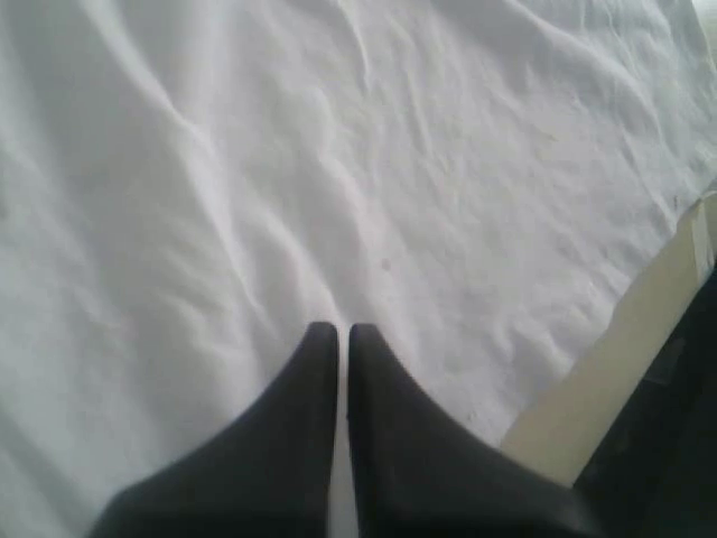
### Ranking the spot at (639, 234) and the spot at (527, 316) by distance from the camera, which comes out farther?
spot at (639, 234)

### Please verify whether the lens is less than 50 cm from the spot at (598, 312). (Y/N)
Y

### Out of the spot at (679, 318) and the spot at (86, 219), which is closer in?
spot at (86, 219)

### Taking the spot at (42, 95) as the closer one, how much farther is the spot at (562, 112), in cm? Digits only.
12.0

